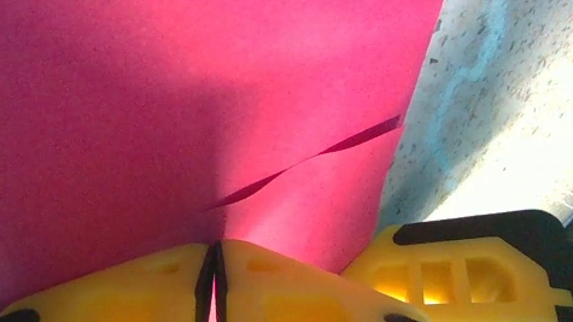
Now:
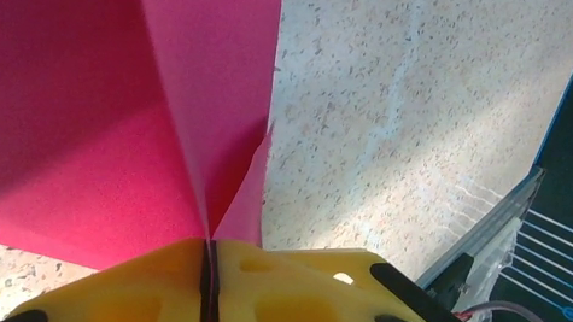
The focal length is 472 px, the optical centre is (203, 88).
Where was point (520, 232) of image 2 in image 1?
out of view
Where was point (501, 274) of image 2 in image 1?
out of view
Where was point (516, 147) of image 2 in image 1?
out of view
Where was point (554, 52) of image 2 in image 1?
out of view
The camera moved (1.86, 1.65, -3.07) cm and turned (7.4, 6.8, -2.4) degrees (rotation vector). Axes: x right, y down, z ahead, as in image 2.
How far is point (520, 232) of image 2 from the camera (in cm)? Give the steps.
In image 1: out of view, so can't triangulate
Depth: about 61.5 cm
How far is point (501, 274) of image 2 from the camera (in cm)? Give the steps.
In image 1: out of view, so can't triangulate
Depth: about 64.3 cm
